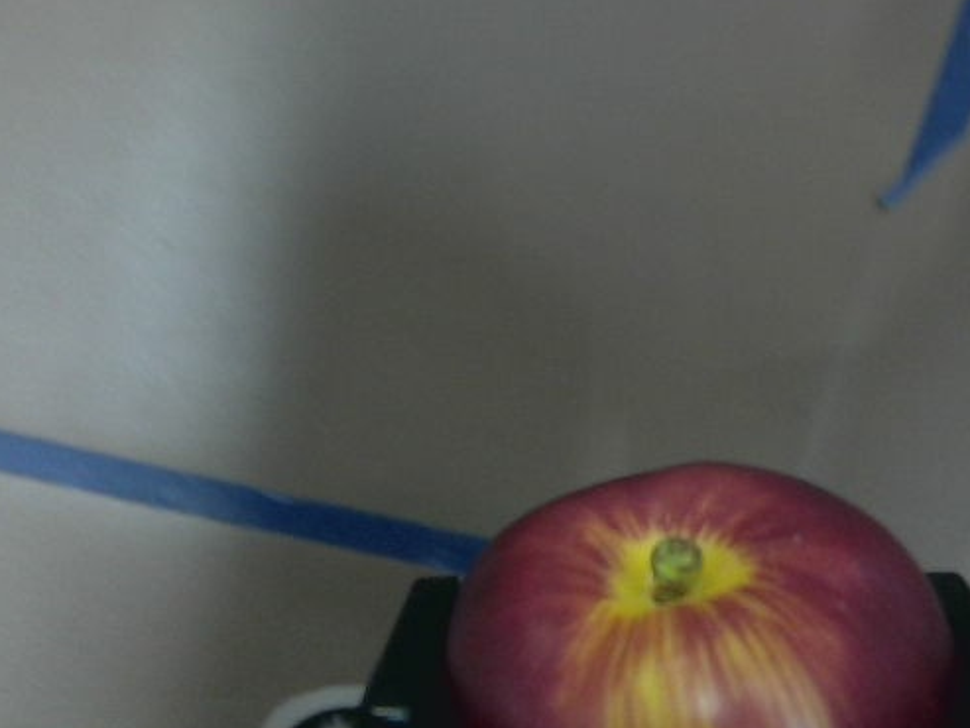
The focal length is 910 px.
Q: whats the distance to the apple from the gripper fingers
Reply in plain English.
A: Around 4.3 centimetres, I'd say.
